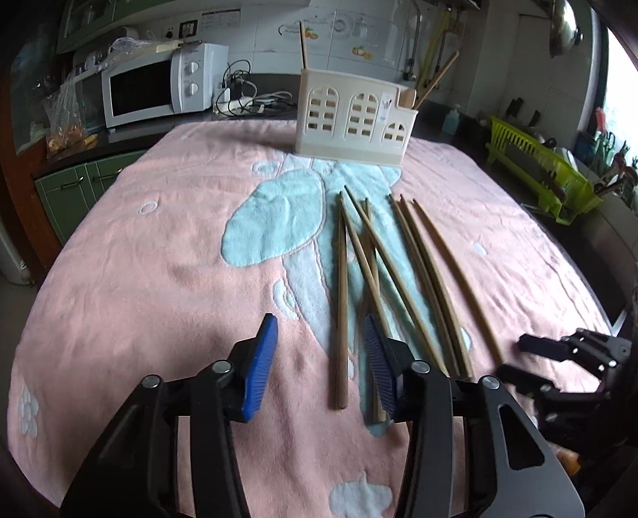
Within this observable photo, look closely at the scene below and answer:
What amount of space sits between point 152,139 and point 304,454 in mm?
752

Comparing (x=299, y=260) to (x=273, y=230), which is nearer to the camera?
(x=299, y=260)

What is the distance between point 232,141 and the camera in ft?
1.286

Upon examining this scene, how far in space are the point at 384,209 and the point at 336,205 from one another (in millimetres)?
59

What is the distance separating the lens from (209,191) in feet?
0.860

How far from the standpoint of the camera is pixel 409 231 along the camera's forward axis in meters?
0.252

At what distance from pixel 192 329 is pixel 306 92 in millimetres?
332

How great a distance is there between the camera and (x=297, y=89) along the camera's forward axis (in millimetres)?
896

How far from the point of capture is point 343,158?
0.373 metres

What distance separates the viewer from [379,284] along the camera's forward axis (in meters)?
0.200

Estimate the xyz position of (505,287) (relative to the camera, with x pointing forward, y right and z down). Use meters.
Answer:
(0.216, 0.205, 0.033)

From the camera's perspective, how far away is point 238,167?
0.315 m

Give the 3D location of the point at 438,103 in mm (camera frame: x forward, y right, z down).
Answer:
(974, 596, -790)

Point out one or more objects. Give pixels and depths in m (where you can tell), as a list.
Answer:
- white microwave (160,86): 0.515 m
- green dish rack (538,171)
- pink towel (160,279): 0.168 m
- cream utensil holder (355,118): 0.327 m

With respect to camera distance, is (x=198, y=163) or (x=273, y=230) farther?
(x=198, y=163)

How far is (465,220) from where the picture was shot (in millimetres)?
300

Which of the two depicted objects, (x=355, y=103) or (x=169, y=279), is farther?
(x=355, y=103)

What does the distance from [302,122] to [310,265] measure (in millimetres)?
248
